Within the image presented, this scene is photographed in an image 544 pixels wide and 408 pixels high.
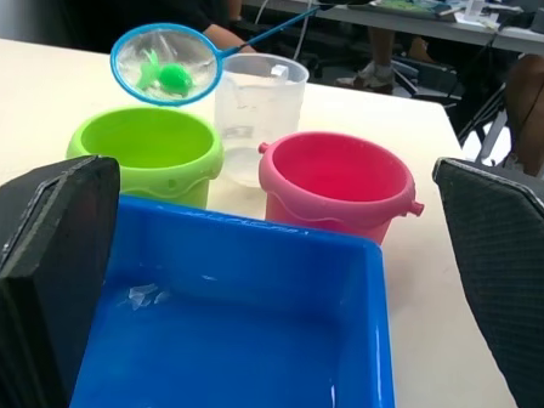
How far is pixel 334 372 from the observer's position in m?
0.287

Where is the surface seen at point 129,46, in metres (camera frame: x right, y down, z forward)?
(-0.102, -0.112, 0.330)

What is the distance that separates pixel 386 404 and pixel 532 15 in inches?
48.57

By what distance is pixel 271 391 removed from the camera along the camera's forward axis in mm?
272

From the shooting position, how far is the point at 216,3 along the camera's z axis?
3.708 ft

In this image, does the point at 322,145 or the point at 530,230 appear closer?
the point at 530,230

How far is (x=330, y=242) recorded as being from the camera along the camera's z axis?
0.295 m

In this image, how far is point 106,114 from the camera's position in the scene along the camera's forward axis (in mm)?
358

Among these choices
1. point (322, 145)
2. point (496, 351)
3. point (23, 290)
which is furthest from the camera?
point (322, 145)

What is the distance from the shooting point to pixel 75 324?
0.230 ft

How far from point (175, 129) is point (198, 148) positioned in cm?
2.8

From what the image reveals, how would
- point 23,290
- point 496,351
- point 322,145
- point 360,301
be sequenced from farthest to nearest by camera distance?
point 322,145
point 360,301
point 496,351
point 23,290

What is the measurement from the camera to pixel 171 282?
327mm

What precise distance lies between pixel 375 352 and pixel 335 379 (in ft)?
0.211

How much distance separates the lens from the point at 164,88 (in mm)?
344

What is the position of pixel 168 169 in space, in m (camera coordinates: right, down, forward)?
(-0.069, -0.023, 0.310)

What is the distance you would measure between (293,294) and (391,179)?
121 millimetres

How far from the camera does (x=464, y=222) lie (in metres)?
0.090

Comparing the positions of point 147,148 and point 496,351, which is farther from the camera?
point 147,148

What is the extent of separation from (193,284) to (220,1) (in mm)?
981

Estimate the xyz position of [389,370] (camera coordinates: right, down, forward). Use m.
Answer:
(0.054, 0.077, 0.222)

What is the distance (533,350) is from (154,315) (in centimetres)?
27.3

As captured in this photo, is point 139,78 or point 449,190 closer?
point 449,190
